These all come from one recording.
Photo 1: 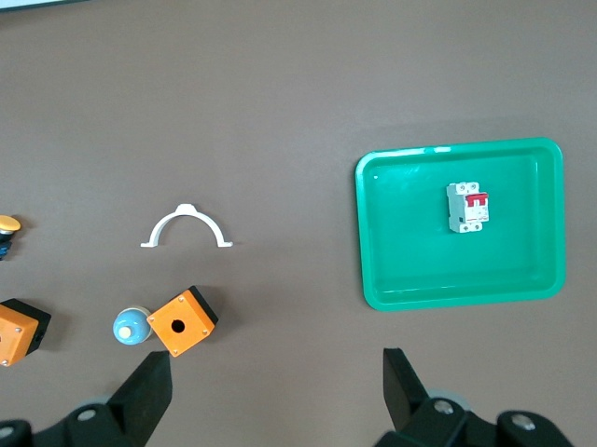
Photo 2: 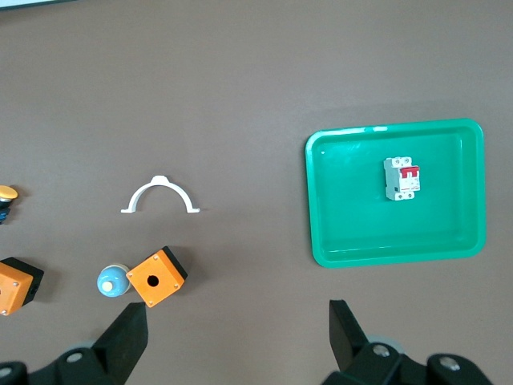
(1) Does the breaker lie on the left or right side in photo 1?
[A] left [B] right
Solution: B
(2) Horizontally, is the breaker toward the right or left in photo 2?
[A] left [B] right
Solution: B
